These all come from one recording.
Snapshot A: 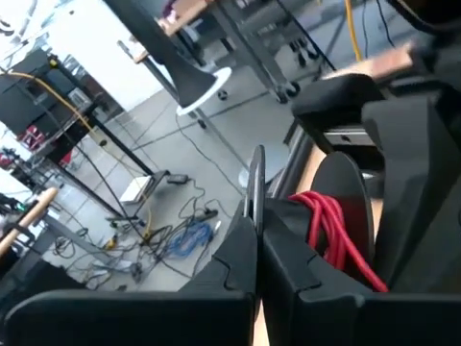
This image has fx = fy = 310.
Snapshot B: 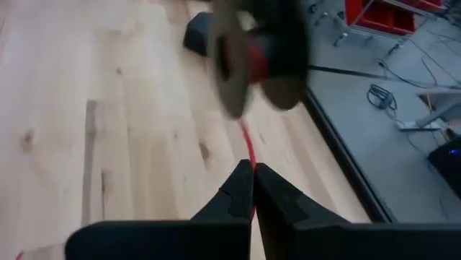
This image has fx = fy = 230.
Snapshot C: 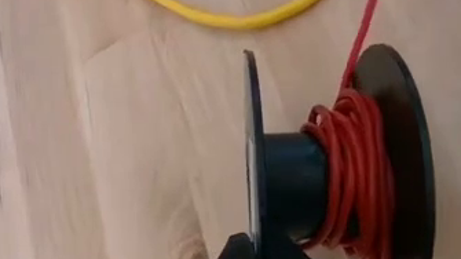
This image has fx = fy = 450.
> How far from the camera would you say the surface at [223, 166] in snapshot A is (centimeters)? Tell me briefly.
Somewhere near 245 centimetres.
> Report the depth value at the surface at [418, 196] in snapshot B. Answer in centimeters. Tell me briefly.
Its depth is about 164 centimetres.
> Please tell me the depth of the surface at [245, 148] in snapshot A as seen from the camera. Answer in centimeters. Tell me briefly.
That's 242 centimetres.
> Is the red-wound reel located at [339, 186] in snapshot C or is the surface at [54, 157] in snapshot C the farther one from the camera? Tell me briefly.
The surface at [54, 157] in snapshot C.
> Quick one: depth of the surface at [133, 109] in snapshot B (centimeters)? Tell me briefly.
I'd say 31 centimetres.
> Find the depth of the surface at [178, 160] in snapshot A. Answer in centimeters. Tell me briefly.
Estimated at 319 centimetres.
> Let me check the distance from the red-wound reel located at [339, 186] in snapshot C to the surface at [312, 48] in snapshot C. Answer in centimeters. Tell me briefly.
Close to 7 centimetres.
